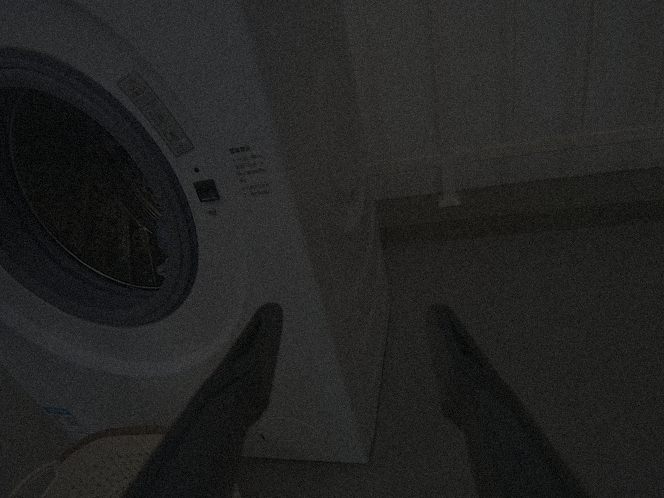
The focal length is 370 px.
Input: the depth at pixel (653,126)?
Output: Depth: 925 mm.
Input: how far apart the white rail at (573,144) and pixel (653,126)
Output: It comes to 211 mm.
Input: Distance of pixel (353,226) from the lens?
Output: Somewhere near 524 mm.
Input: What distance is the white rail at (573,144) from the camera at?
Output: I'd estimate 966 mm.
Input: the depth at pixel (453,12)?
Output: 902 mm.
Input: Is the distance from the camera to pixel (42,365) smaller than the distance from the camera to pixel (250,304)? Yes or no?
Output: no
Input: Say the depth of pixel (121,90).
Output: I'd estimate 327 mm.
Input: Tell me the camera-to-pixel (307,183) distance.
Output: Maybe 357 mm.
